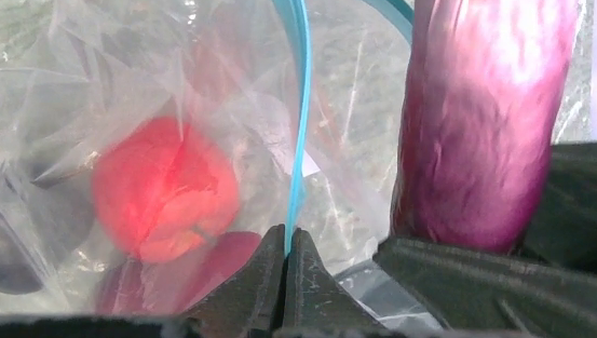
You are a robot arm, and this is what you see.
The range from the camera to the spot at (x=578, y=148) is 6.0 inches.
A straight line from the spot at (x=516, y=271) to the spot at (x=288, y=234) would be 2.4 inches long.
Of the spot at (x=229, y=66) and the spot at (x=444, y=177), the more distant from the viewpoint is the spot at (x=229, y=66).
